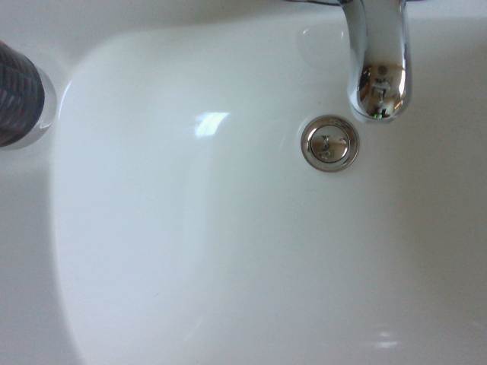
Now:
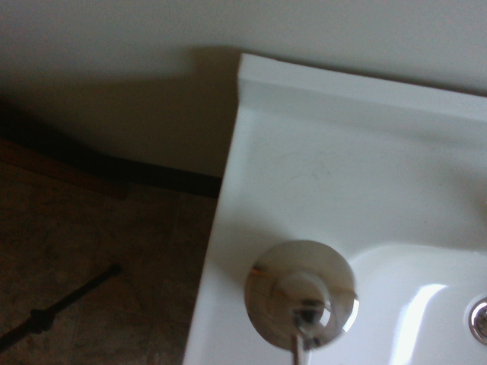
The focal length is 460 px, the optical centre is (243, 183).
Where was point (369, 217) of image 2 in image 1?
[121, 26]
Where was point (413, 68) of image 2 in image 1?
out of view
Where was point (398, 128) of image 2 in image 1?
out of view
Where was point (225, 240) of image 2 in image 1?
out of view
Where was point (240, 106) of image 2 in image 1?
out of view
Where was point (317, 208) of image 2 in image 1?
[57, 28]
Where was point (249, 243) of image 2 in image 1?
out of view
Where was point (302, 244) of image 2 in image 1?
out of view
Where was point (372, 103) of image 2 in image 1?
out of view
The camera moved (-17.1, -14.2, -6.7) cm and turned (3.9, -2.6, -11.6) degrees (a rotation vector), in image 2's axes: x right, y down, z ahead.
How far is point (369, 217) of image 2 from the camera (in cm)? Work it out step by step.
In image 1: (121, 26)
Lens distortion: small
Without the rotation = (121, 26) rotated by (-3.9, 2.6, 11.6) degrees = (175, 43)
Disparity in x = 175 − 369 = -194 px
Pixels from centre = 175 − 243 = -68 px
Depth = (focal length × move right − pixels from centre × move ahead) ÷ disparity = (460 × (-17.1) − (-68) × (-6.7)) ÷ (-194) = (-7866 − 455.6) ÷ (-194) = -8321.6 ÷ (-194) = 42.9 cm
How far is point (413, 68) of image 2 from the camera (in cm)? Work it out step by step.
In image 1: out of view, so can't triangulate
Estimated depth ≈ 36.4 cm
